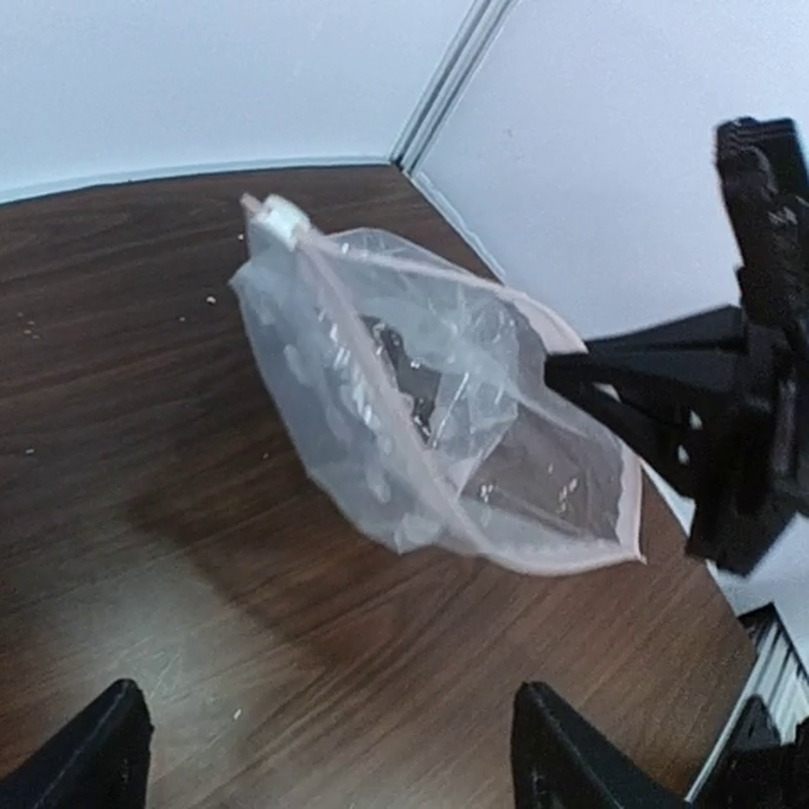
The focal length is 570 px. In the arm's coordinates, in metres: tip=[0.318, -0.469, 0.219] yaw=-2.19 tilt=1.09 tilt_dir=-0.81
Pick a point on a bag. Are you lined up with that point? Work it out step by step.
Bag: at (428, 396)
Going straight down, the gripper lands at: (188, 751)
Offset right in the image ≈ 0.056 m
Offset up in the image ≈ 0.122 m
Image right, in the arm's axes = (cos(yaw), sin(yaw)) = (cos(-2.19), sin(-2.19)) = (-0.580, -0.814)
Image up, in the arm's axes = (-sin(yaw), cos(yaw)) = (0.814, -0.580)
Move = offset right × image right + offset up × image up = 0.056 × (-0.580, -0.814) + 0.122 × (0.814, -0.580) = (0.067, -0.116) m
Target = tip + move = (0.318, -0.469) + (0.067, -0.116) = (0.385, -0.585) m
Distance to move = √(0.067² + (-0.116)²) = 0.134 m
Lined up (within 0.02 m)? 0.134 ≥ 0.02, so no
